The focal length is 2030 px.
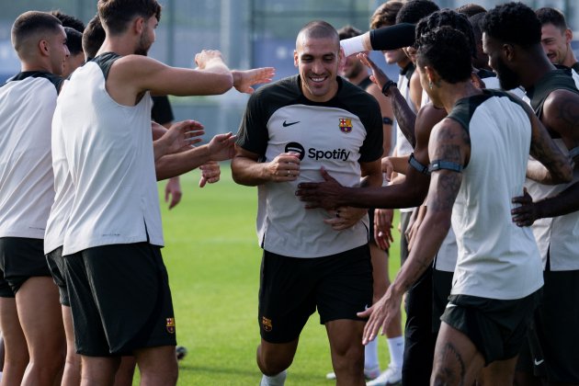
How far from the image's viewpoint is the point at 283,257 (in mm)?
13641

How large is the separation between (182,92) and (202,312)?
1201 cm

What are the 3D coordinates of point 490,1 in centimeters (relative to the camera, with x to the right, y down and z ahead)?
(719, -686, 7256)

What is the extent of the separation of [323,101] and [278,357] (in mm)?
1877

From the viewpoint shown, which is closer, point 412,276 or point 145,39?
point 412,276

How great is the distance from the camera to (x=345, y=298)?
1319 centimetres

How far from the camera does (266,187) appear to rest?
1377 centimetres

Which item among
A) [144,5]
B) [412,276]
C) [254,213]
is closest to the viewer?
[412,276]

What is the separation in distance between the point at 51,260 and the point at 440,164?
3.25 metres

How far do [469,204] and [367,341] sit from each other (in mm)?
958

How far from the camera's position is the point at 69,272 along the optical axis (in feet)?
38.1

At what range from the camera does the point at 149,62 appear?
1116cm

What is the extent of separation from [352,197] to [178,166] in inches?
47.9

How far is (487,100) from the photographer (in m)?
10.2

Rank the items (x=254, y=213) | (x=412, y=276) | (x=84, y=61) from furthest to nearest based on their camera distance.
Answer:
(x=254, y=213) > (x=84, y=61) > (x=412, y=276)

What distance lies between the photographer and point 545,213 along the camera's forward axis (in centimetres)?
1120

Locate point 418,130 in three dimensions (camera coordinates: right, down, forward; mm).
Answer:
(758, -369, 11898)

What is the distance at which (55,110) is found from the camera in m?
12.1

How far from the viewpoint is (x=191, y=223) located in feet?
135

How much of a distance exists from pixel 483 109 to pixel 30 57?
437cm

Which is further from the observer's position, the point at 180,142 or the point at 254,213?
the point at 254,213

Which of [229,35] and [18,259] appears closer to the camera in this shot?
[18,259]

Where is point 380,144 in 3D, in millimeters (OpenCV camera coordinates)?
(621, -328, 13781)
